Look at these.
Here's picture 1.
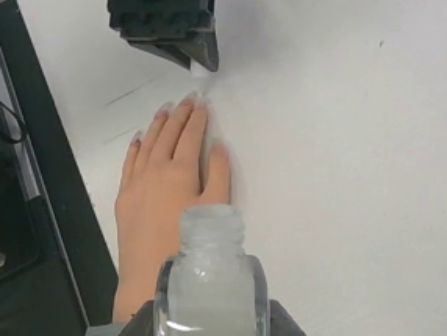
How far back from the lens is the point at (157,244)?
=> 16.3 inches
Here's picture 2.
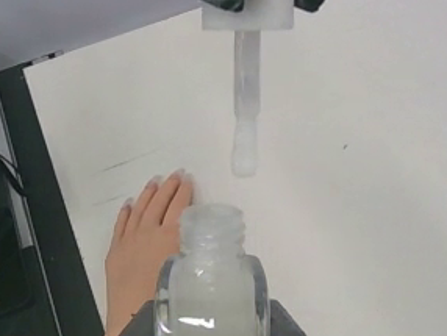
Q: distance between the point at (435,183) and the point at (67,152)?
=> 14.5 inches
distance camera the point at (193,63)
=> 28.2 inches
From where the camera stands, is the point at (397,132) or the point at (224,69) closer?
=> The point at (397,132)
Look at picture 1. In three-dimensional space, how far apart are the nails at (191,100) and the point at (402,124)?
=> 6.9 inches
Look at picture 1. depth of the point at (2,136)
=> 20.6 inches
